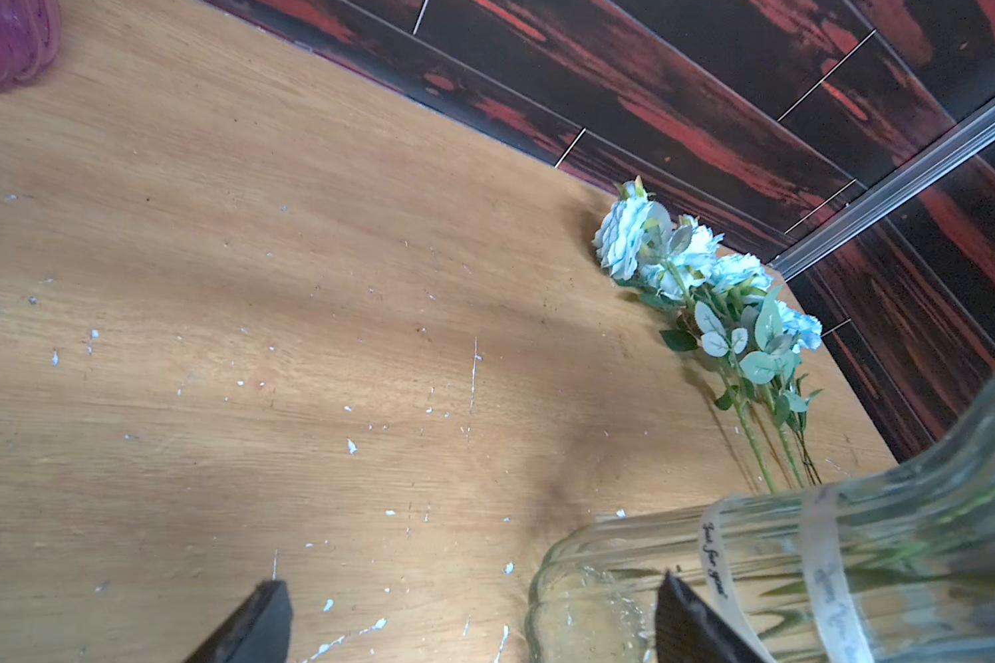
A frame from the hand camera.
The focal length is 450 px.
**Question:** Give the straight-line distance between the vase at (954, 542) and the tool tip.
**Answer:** ~0.132 m

